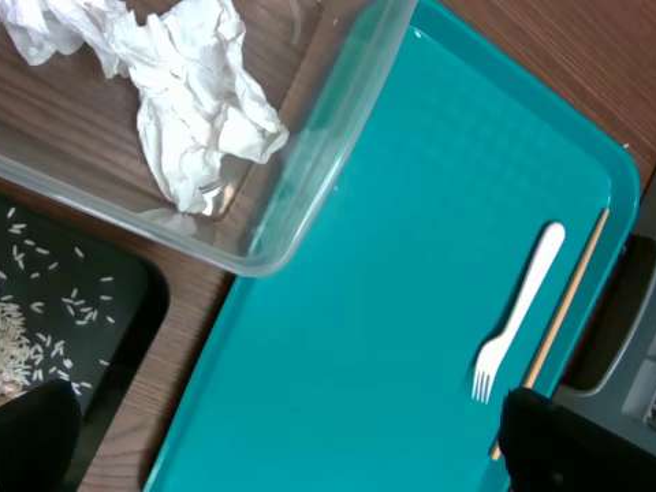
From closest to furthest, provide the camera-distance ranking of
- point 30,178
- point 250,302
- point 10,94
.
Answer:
point 30,178 < point 10,94 < point 250,302

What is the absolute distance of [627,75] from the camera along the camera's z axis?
40.0cm

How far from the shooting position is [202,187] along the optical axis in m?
0.261

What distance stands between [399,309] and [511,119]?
0.563 feet

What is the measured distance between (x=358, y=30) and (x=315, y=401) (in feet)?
0.843

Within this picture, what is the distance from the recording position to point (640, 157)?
42.1 cm

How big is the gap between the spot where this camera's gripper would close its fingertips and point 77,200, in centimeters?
11.9

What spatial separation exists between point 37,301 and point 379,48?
0.746 feet

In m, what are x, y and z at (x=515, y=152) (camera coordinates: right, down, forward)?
(0.148, -0.074, 0.364)

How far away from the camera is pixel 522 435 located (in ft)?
0.297

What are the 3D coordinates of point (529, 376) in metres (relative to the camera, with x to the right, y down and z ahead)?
(0.177, 0.115, 0.404)

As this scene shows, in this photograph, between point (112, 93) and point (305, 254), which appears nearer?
point (112, 93)

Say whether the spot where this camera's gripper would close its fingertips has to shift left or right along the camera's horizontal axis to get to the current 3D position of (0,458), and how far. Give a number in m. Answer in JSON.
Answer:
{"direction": "left", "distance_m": 0.044}

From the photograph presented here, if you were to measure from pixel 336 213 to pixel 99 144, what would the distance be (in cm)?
15.6

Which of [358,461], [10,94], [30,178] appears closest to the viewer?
[30,178]

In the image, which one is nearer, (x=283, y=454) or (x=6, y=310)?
(x=6, y=310)

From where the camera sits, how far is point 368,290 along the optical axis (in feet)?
1.082

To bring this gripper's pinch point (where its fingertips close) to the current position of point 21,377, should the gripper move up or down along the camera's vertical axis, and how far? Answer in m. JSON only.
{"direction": "down", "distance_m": 0.043}

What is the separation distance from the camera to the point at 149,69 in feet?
0.746

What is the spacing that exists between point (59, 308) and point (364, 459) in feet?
0.827

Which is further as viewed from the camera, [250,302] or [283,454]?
[283,454]

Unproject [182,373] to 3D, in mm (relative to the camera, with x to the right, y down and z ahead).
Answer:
(-96, 84, 285)

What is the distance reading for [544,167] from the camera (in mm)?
378

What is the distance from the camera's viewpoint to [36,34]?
20.4 cm

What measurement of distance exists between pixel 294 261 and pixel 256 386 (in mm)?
91

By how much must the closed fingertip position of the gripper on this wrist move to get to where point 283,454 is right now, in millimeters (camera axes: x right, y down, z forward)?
(-24, 119, 228)

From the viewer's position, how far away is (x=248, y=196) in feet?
0.925
